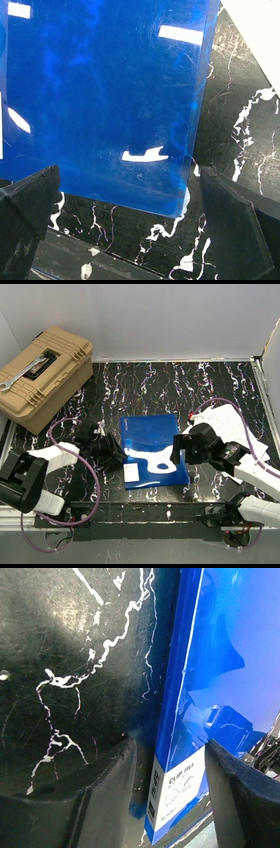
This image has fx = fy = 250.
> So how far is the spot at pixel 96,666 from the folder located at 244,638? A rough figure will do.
About 0.11 meters, straight-line.
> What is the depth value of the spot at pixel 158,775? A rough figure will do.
Roughly 0.17 meters from the viewpoint.
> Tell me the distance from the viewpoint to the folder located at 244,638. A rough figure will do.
Somewhere near 0.16 meters.
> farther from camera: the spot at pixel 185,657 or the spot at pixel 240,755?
Looks like the spot at pixel 240,755.
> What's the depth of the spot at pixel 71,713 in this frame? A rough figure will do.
It's roughly 0.11 meters from the lens.
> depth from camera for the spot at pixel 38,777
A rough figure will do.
Around 0.12 meters.
